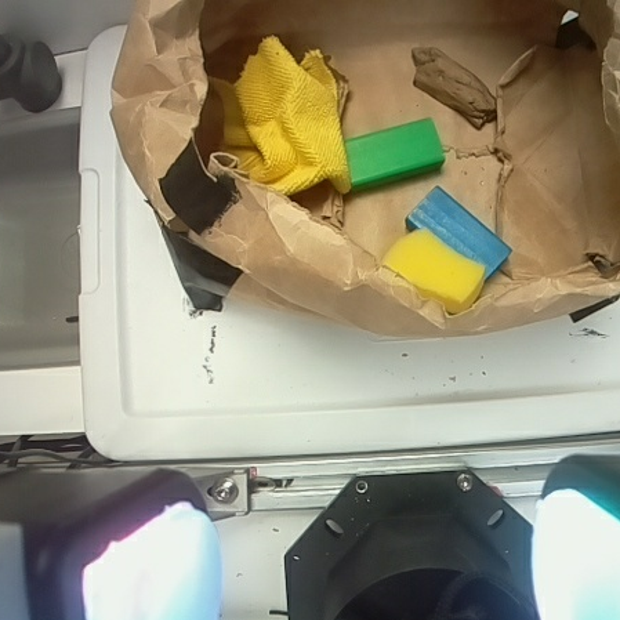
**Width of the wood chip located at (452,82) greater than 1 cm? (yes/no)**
Yes

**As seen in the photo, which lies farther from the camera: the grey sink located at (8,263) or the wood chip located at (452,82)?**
grey sink

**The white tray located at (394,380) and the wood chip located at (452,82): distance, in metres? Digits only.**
0.191

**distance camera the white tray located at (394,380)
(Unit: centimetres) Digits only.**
28.4

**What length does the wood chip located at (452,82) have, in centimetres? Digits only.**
6.7

